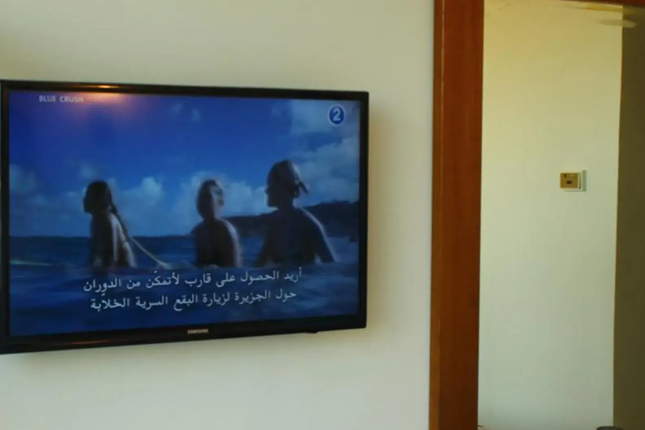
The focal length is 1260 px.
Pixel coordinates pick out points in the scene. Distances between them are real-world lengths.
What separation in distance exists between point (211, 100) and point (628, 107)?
1096 millimetres

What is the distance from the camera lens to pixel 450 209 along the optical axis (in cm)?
253

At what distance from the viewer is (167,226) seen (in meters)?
2.15

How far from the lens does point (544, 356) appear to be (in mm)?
2727

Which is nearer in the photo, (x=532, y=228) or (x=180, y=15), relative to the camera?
(x=180, y=15)

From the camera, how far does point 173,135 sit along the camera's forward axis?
2.15 meters

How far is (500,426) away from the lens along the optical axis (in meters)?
2.65

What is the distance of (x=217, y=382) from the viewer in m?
2.30

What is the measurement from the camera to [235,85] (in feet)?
7.52

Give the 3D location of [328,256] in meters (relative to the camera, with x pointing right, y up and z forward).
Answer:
(0.01, -0.08, 2.33)

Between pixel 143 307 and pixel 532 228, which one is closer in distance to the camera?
pixel 143 307

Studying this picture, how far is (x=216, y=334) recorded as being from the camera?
221 cm

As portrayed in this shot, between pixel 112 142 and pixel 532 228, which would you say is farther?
pixel 532 228

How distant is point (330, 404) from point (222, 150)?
566 mm

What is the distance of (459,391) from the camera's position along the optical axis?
2.57 meters

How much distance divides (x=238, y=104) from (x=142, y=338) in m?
0.44

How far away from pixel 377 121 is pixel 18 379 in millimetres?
851

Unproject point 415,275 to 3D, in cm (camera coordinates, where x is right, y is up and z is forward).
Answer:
(19, -12, 253)

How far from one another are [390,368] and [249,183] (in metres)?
0.52

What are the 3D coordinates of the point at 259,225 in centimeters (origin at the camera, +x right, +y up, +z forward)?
(-11, -2, 224)

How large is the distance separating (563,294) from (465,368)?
335mm
